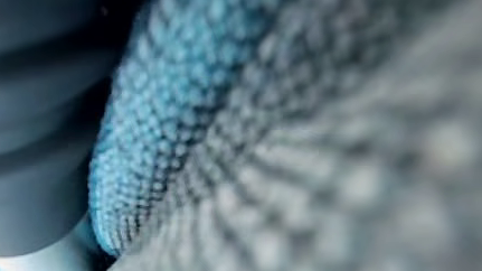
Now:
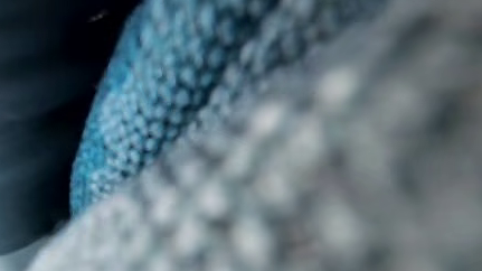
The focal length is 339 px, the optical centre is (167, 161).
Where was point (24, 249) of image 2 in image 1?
on the gripper
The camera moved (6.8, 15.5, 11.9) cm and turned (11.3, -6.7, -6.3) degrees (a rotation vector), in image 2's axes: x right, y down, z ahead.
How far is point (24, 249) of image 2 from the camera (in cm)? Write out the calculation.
In image 1: it moves with the camera, so can't triangulate
Depth ≈ 7.9 cm
